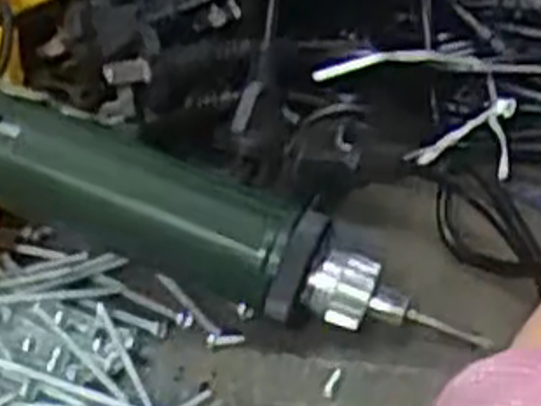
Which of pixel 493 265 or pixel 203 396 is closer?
pixel 203 396

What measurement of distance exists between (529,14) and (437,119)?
0.067 metres

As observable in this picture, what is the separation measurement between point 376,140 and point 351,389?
6.12 inches

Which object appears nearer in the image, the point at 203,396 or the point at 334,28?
the point at 203,396

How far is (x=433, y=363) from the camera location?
0.399 meters

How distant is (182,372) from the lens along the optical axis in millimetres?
411

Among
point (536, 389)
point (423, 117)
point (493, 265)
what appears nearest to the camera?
point (536, 389)

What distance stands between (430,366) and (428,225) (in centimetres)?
8.4

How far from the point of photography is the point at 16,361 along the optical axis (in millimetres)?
402

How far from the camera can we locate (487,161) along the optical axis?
1.637ft

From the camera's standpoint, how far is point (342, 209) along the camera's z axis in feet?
1.584

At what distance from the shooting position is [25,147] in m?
0.421

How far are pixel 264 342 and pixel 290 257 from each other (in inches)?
1.34

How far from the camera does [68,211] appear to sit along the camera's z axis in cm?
41.7

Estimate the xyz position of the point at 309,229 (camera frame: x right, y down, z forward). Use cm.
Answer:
(1.4, 1.0, 41.3)

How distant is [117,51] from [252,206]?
0.442 ft

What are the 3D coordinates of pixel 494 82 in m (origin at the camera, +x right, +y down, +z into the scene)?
(0.095, -0.051, 0.476)

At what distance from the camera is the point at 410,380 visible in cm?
39.4

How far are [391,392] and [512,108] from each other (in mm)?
151

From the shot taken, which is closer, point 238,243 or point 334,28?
point 238,243

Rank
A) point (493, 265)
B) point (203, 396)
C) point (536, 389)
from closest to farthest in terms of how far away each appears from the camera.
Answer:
point (536, 389)
point (203, 396)
point (493, 265)

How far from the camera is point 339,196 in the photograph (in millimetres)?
480

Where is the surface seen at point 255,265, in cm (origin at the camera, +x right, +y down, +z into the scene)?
(-0.5, 2.2, 40.4)
